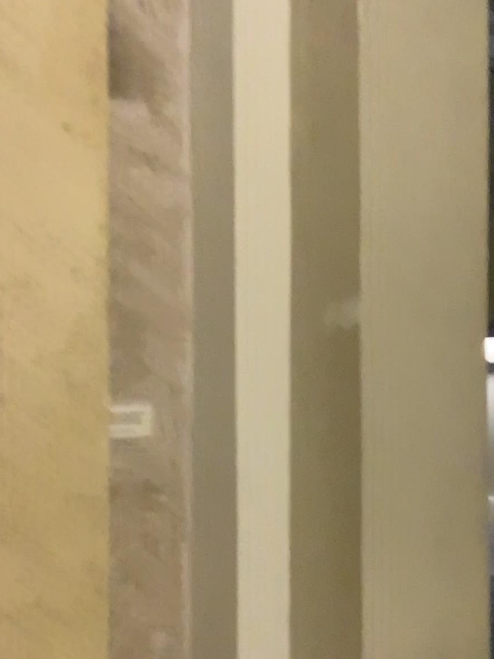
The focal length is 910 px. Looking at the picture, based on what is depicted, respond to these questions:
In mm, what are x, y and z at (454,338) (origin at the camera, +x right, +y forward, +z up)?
(533, 2301, -22)

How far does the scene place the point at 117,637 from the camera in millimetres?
1963

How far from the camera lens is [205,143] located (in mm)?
2122

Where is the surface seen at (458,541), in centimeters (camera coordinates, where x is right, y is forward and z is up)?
(54, 228, -54)

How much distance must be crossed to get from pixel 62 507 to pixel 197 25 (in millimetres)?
1174

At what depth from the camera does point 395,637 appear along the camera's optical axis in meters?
2.06

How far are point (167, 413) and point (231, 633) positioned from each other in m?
0.52

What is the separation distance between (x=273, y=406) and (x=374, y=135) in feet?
2.17

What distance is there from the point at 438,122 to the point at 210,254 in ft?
2.25

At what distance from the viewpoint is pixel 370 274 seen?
205 centimetres

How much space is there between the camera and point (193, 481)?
2.09 meters

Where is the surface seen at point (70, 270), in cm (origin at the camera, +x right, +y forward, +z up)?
(-32, 166, 10)

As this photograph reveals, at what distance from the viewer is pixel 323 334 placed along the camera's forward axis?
6.79 ft

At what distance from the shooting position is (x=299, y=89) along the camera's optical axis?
2166 mm

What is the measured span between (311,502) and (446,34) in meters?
1.23

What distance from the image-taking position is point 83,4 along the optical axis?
1713mm

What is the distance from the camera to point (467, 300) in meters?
2.35
